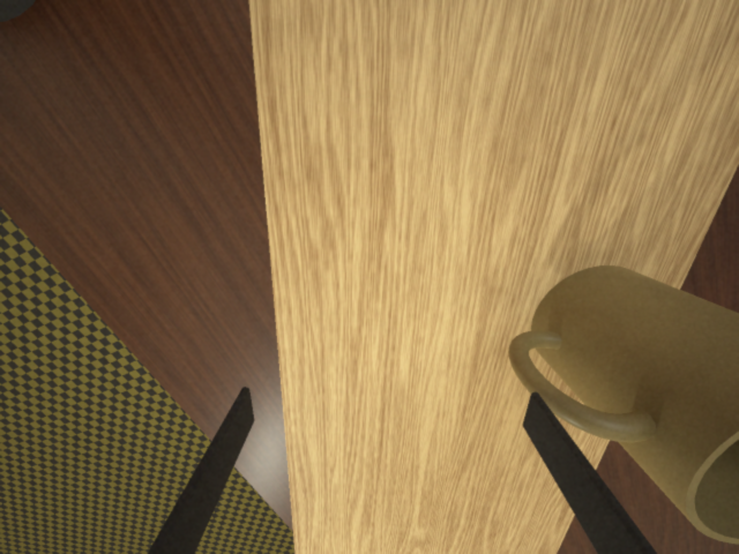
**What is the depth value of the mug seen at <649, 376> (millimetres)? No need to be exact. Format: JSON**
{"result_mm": 118}

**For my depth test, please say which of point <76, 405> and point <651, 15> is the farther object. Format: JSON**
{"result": "point <76, 405>"}

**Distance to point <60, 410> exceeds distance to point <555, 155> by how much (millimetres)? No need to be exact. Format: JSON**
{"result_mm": 1052}

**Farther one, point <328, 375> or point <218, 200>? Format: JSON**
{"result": "point <328, 375>"}

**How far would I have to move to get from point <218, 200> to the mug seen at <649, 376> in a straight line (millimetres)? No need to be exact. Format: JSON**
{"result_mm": 220}

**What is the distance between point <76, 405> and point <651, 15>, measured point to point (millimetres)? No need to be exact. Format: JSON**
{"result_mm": 1827}

